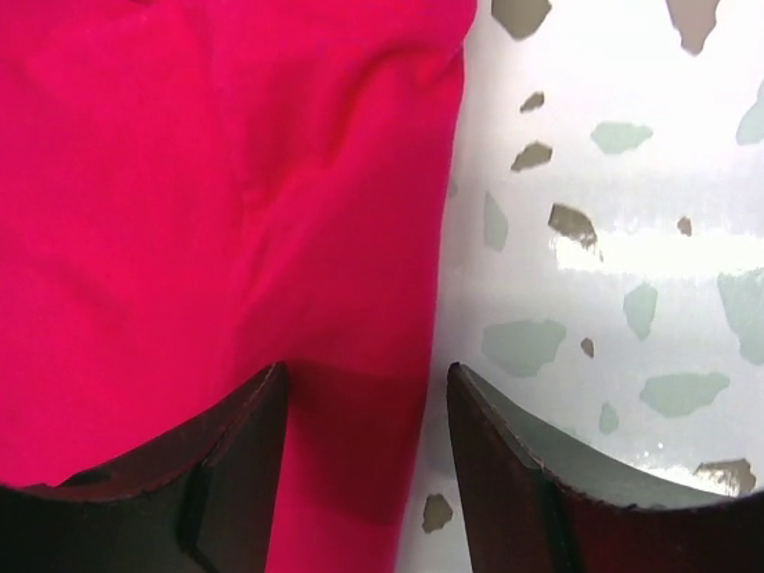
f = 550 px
- Given the gripper's current pointing direction, how far ahead of the fingertips is the red cloth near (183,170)? A rough figure will do.
- around 46 mm
- Say whether the arm needs to shift left or right to align with the red cloth.
- left
